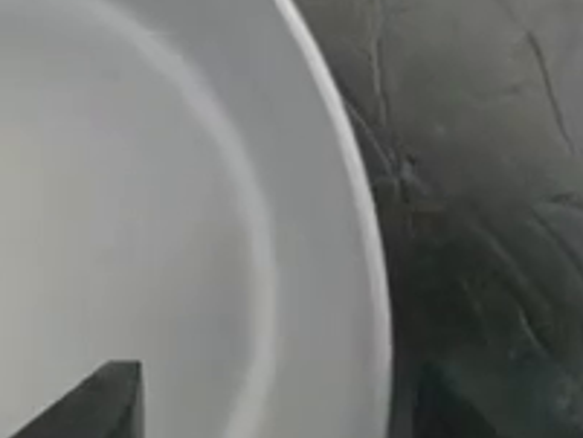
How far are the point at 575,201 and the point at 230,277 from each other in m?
0.06

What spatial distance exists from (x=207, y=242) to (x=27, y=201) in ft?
0.12

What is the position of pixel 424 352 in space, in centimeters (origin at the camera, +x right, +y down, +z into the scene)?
(2.3, 2.3, 16.6)

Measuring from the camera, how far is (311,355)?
146 millimetres

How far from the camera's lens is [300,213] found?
0.15 meters

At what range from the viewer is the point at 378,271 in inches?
4.35

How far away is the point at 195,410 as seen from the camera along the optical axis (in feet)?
0.54

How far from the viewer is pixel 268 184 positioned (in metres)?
0.16

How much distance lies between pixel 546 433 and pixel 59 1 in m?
0.12

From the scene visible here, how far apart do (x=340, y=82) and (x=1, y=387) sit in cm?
8.4

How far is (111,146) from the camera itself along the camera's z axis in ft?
0.55

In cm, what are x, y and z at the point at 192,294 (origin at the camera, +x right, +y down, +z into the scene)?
(-1.8, 1.3, 16.5)

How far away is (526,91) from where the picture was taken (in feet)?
0.53

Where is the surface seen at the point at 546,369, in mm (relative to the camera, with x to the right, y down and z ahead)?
(43, 26, 163)

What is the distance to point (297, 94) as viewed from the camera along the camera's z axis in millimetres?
119

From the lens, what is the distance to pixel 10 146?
17.0cm

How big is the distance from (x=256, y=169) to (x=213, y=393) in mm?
40
